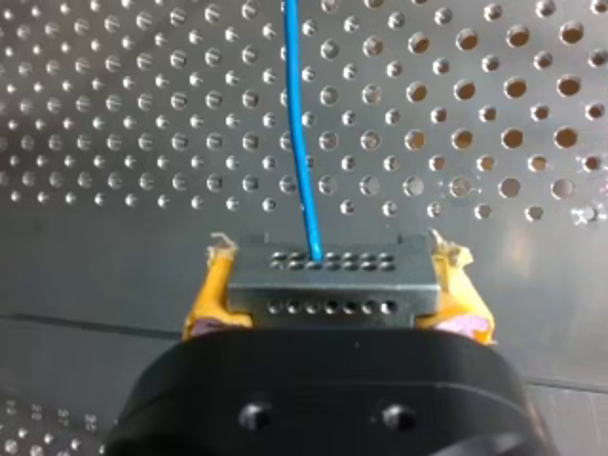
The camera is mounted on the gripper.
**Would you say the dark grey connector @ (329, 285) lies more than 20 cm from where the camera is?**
No

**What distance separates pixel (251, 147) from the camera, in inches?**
Approximately 11.4 in

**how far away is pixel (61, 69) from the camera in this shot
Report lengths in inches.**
Approximately 12.8 in

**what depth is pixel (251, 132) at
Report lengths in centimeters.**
Approximately 28.6 cm

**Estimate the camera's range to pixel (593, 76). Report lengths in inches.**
Approximately 8.9 in

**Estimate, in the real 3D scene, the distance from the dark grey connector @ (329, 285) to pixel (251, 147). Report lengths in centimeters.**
Approximately 18.7 cm

